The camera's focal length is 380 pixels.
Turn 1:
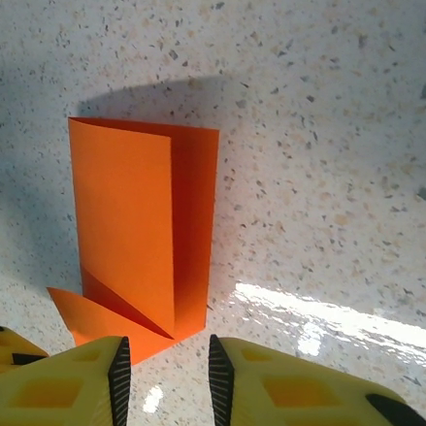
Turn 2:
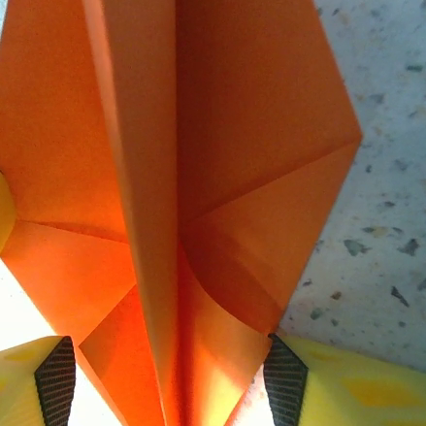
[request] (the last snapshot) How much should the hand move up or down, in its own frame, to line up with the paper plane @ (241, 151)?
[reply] That's 4.6 centimetres up, gripper frame.
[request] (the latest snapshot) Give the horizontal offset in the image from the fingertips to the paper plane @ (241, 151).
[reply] 1.6 centimetres right or so.
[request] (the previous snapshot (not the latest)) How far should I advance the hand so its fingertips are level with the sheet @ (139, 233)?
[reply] The sheet @ (139, 233) is 8.4 centimetres ahead.
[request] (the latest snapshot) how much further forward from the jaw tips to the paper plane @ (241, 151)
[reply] 1.7 centimetres ahead.
